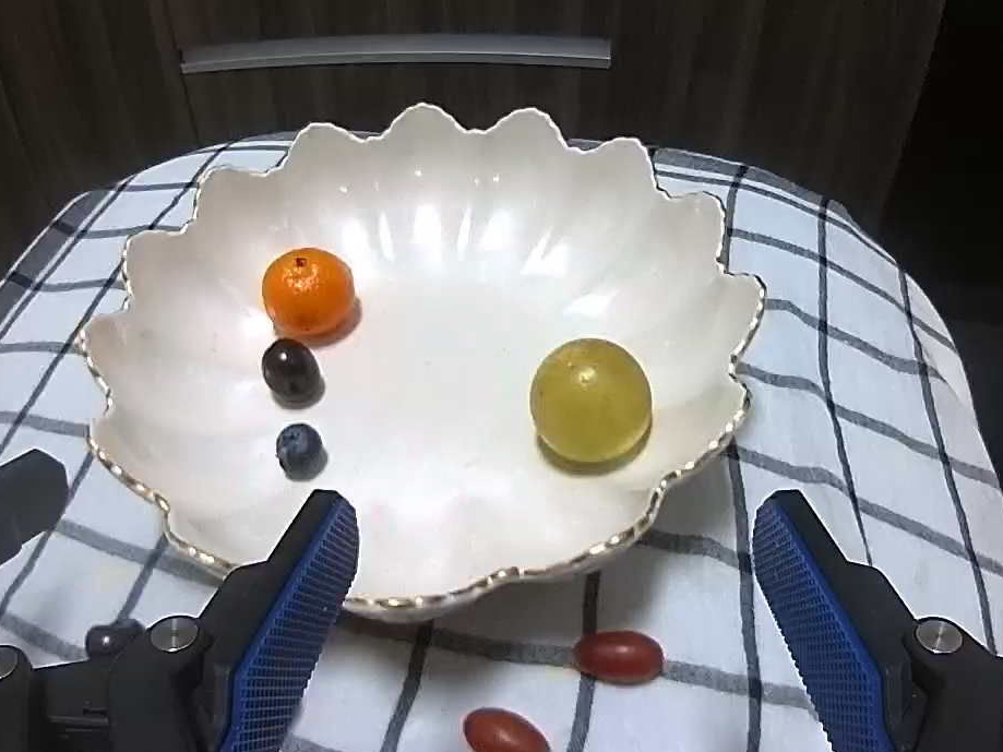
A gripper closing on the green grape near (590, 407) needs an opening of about 45 millimetres.
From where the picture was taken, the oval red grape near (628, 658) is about 203 millimetres away.
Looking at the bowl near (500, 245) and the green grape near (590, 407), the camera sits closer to the green grape.
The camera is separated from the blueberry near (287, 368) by 276 millimetres.
